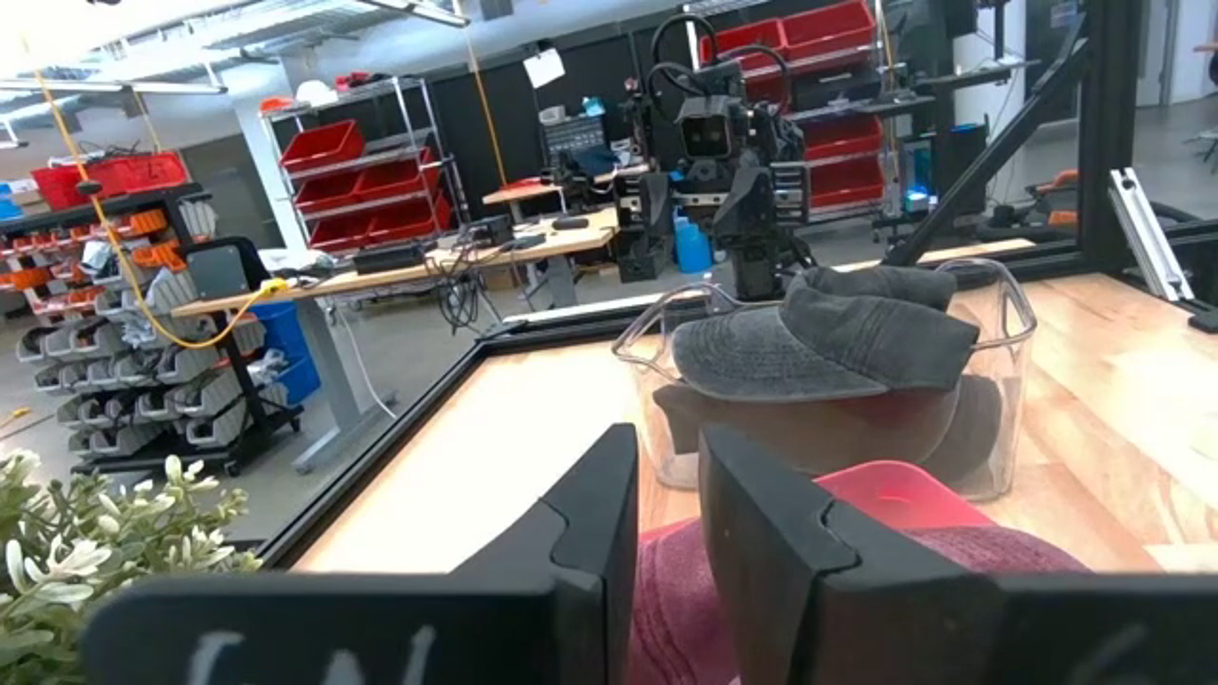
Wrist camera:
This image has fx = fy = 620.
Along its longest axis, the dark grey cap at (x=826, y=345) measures 18 cm.
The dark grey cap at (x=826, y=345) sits 37 cm from the camera.
